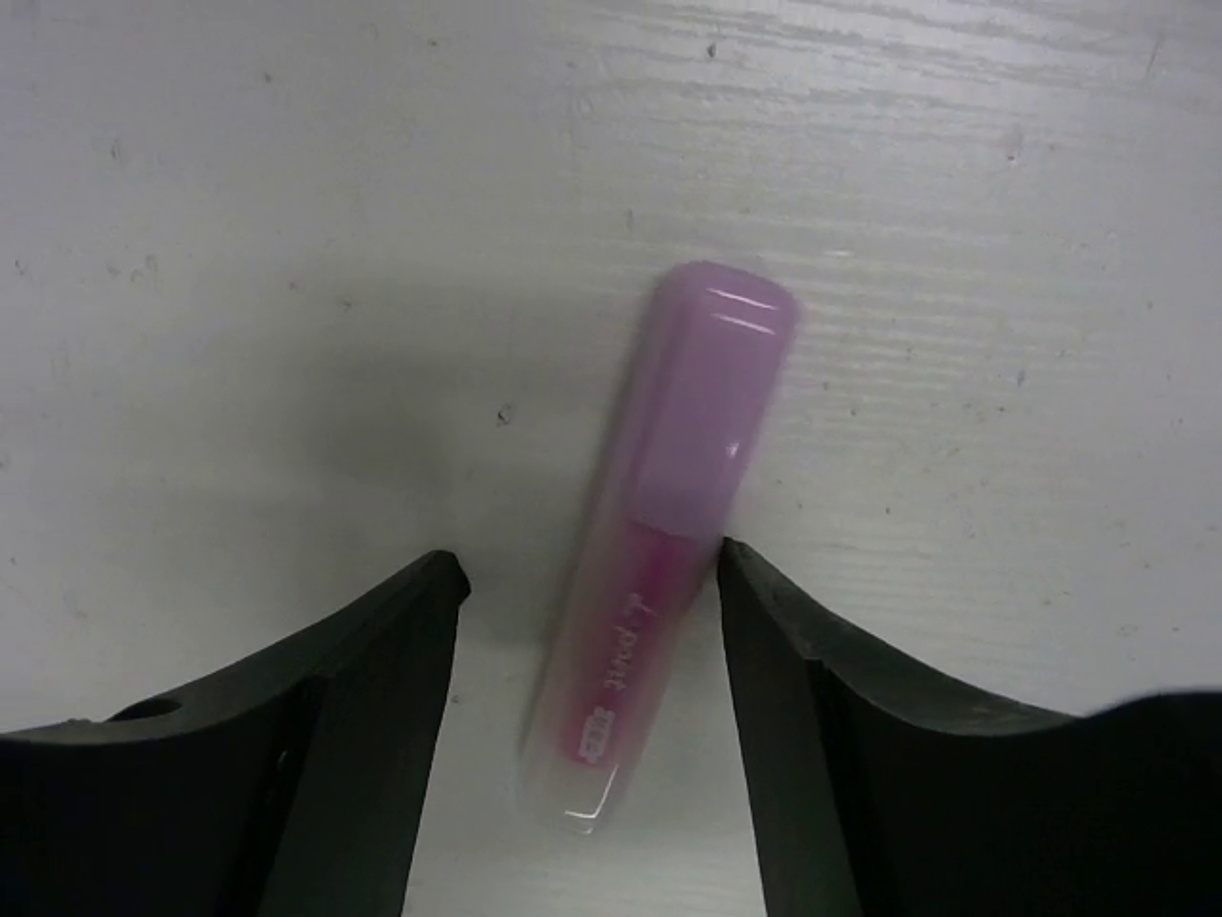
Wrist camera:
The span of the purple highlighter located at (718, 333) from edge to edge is 2.4 centimetres.
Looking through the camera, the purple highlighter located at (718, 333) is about 13.4 centimetres away.
